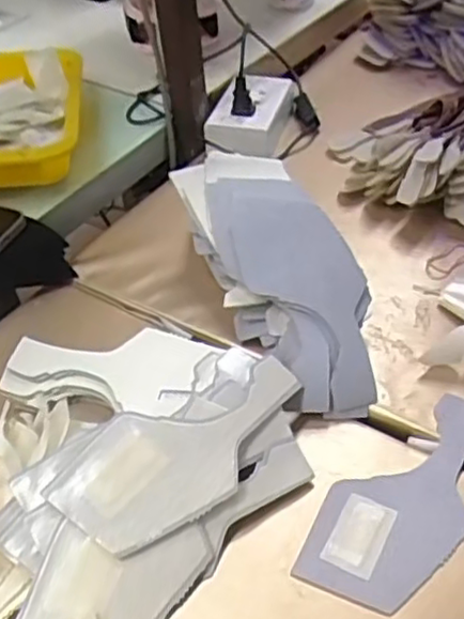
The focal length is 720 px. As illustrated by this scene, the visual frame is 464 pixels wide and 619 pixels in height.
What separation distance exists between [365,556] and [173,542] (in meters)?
0.123

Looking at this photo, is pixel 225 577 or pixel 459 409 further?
pixel 459 409

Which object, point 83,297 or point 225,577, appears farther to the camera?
point 83,297

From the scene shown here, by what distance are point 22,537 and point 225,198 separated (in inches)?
12.28

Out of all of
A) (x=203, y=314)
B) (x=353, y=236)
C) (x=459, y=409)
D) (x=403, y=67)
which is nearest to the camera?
(x=459, y=409)

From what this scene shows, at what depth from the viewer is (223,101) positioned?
79.4cm

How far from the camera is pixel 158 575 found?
0.440 meters

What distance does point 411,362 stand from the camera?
56.1 centimetres

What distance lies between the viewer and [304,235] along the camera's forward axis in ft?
1.902

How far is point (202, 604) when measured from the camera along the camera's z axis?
17.40 inches

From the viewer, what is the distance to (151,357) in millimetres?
559

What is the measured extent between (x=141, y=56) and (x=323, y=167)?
31.4cm

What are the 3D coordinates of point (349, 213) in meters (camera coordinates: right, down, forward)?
(0.116, -0.094, 0.722)

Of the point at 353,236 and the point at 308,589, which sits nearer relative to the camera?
the point at 308,589

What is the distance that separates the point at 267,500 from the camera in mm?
479

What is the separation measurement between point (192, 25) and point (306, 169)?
6.97 inches

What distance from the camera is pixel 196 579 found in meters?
0.445

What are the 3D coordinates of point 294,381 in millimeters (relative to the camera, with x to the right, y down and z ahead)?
(46, 52, 523)

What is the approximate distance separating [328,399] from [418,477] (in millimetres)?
87

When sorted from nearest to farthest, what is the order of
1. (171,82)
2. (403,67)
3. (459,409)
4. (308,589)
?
(308,589)
(459,409)
(171,82)
(403,67)

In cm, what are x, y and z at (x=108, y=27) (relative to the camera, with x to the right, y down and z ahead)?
(-16.1, -36.9, 101.0)

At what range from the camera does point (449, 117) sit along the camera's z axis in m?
0.759

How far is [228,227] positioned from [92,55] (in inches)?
21.11
